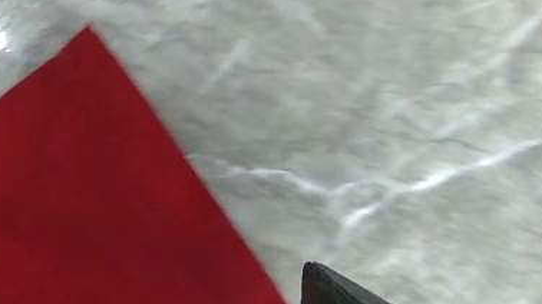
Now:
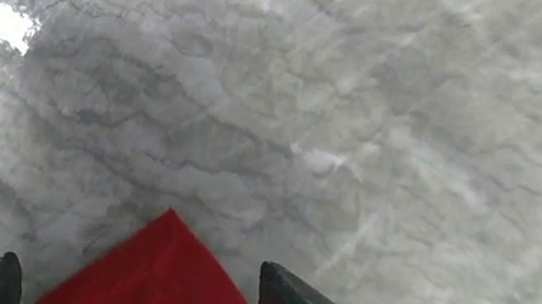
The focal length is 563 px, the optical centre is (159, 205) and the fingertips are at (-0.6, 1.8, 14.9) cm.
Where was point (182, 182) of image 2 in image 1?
[97, 10]
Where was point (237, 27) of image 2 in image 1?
out of view
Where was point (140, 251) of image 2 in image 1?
[68, 63]
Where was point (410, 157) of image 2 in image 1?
out of view
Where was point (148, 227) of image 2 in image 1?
[72, 42]
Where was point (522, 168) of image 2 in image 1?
[352, 4]
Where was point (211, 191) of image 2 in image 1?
[119, 17]
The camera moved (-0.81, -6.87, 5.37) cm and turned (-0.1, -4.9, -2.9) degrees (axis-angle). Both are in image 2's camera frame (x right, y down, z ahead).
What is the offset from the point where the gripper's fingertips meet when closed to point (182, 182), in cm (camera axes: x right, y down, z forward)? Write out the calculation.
Same point in image 1: (97, 10)
Lens distortion: small
Without the rotation = (97, 10) rotated by (0.1, 4.9, 2.9) degrees = (155, 8)
Disparity in y = 8 - 182 = -174 px
Pixels from centre = 8 - 205 = -197 px
Depth = (focal length × move down - pixels from centre × move ahead) / disparity = (563 × (-6.87) - (-197) × 5.37) / (-174) = (-3867.81 - (-1057.89)) / (-174) = -2809.92 / (-174) = 16.1 cm
Right of the camera = (x - centre x) × depth / focal length = (182 - 159) × 16.1 / 563 = 0.7 cm
Down from the camera = (y - centre y) × depth / focal length = (182 - 205) × 16.1 / 563 = -0.7 cm
From the fingertips = (right, down, depth) - fingertips = (0.7, -0.7, 16.1) - (-0.6, 1.8, 14.9) = (1.3, -2.5, 1.2) cm
Between the fingers? no
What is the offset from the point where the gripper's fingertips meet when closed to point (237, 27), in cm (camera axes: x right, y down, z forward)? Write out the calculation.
Same point in image 1: out of view, so can't triangulate
Depth by eye ≈ 15.2 cm
Right of the camera = (x - centre x) × depth / focal length = (237 - 159) × 15.2 / 563 = 2.1 cm
Down from the camera = (y - centre y) × depth / focal length = (27 - 205) × 15.2 / 563 = -4.8 cm
From the fingertips = (right, down, depth) - fingertips = (2.1, -4.8, 15.2) - (-0.6, 1.8, 14.9) = (2.7, -6.6, 0.3) cm
Between the fingers? no
